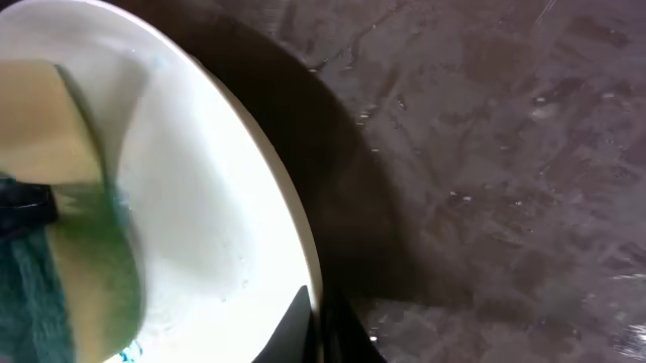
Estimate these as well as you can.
Q: In this picture, how far from the camera is point <515, 160>? Measure in centimeters. No need to be exact.
A: 8 cm
Q: Give me the range from the camera to point <495, 73>. Measure in centimeters. No need to be exact.
A: 8 cm
Q: How far away does point <428, 113> sit from the point where this was shot? Measure in centimeters. No need to be exact.
A: 8 cm
Q: Let me check the distance from point <130, 211> to point <495, 73>. Measure in centimeters. No need to be exact.
A: 14 cm
Q: I need the actual distance from point <302, 45> to point <428, 113>, not the on-screen one. Measure in centimeters. No need to be exact.
A: 4 cm
